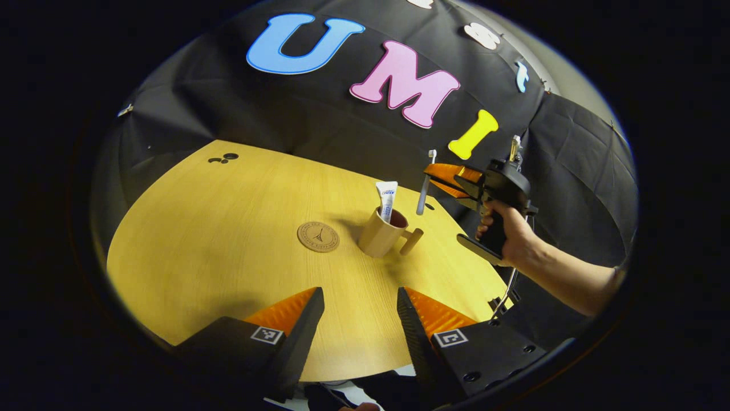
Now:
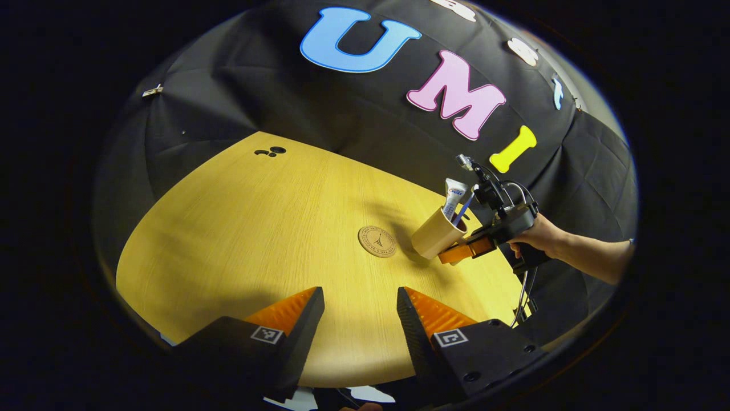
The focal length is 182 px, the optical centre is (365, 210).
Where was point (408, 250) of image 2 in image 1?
[352, 244]
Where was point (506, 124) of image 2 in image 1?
[462, 110]
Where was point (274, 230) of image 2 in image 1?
[217, 232]
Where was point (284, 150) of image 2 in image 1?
[236, 156]
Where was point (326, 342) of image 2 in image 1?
hidden
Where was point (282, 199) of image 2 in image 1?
[227, 202]
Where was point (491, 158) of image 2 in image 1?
[450, 145]
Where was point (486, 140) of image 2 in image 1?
[441, 127]
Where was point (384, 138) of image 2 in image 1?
[332, 135]
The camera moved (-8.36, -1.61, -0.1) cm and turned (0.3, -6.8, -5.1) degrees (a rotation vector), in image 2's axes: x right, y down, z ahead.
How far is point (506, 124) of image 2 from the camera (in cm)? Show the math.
Match in image 1: (462, 110)
Lens distortion: too large to triangulate
Depth by eye ≈ 50.2 cm
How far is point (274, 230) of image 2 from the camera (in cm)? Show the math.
Match in image 1: (217, 232)
Lens distortion: too large to triangulate
Depth by eye ≈ 27.8 cm
